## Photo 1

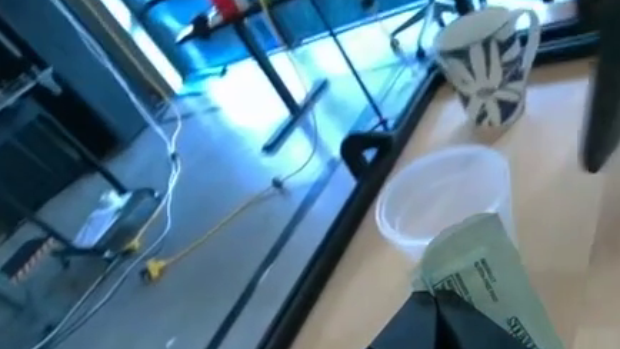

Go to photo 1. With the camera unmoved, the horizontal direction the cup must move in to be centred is left.
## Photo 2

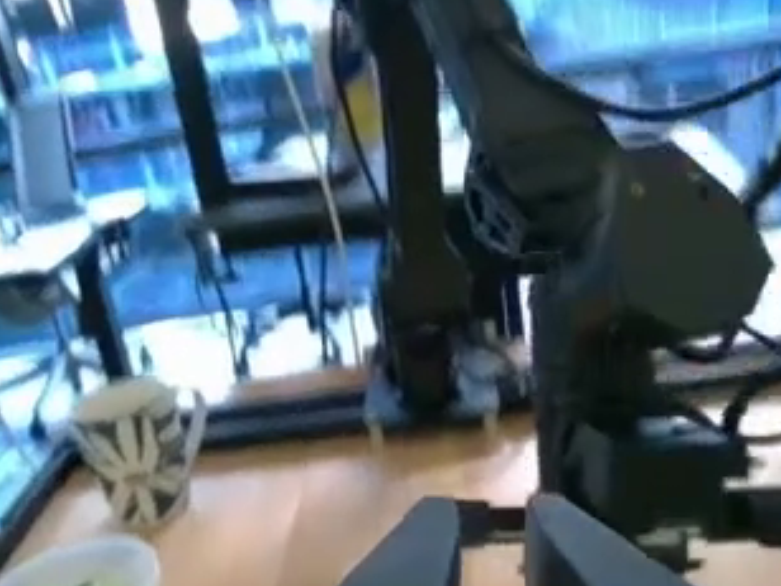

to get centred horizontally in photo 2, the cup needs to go right.
